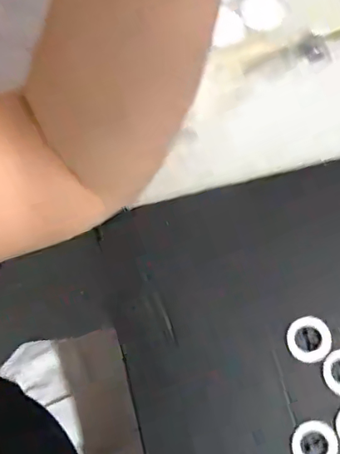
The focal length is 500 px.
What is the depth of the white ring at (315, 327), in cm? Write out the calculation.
Edge pixels: (309, 315), (309, 363)
True span ≈ 3.2 cm
Span in the image = 363 − 315 = 48 px
Depth = focal length × true span / span in the image = 500 × 3.2 / 48 = 33.3 cm
